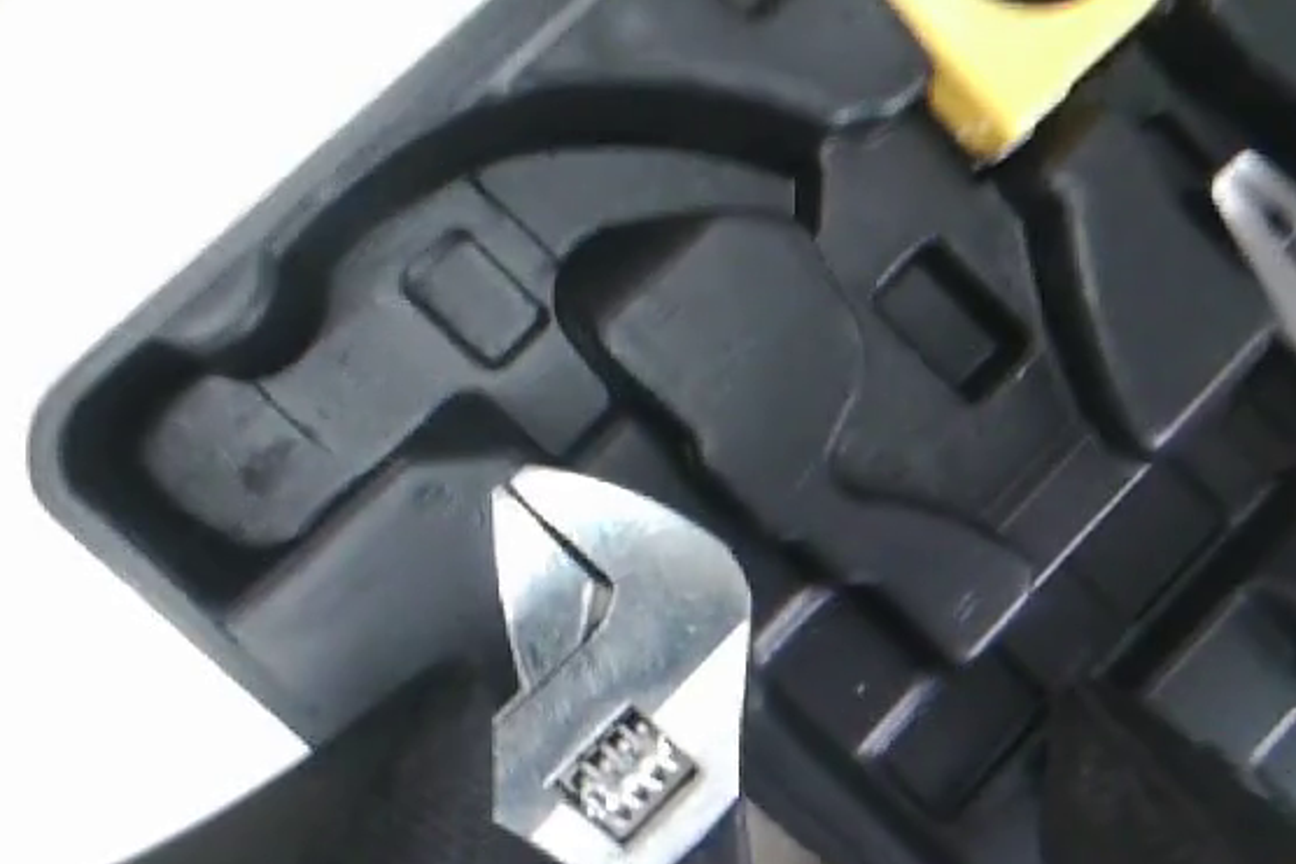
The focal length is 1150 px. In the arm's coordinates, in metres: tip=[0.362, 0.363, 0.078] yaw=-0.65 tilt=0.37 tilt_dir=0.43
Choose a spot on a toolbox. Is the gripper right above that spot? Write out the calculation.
Toolbox: pixel (665, 238)
Spot straight below the gripper: (664, 647)
Gap right in the image ≈ -0.001 m
Gap up in the image ≈ 0.068 m
Image right, in the arm's axes = (cos(yaw), sin(yaw)) = (cos(-0.65), sin(-0.65)) = (0.796, -0.605)
Image up, in the arm's axes = (-sin(yaw), cos(yaw)) = (0.605, 0.796)
Move = gap right · image right + gap up · image up = -0.001 · (0.796, -0.605) + 0.068 · (0.605, 0.796) = (0.040, 0.055) m
New position = tip + move = (0.362, 0.363) + (0.040, 0.055) = (0.402, 0.418) m
Length of the move = √(0.040² + 0.055²) = 0.068 m
Lined up (within 0.02 m)? 0.068 ≥ 0.02, so no
